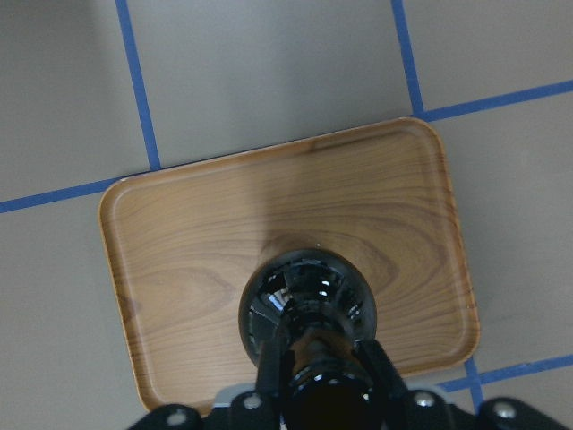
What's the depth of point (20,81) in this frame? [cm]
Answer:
around 37.8 centimetres
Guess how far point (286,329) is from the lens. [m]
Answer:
around 0.173 metres
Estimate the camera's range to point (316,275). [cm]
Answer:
around 20.4 centimetres
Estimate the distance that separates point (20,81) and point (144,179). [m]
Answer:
around 0.148 metres
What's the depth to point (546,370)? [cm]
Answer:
around 37.3 centimetres
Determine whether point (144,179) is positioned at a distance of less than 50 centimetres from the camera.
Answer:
yes
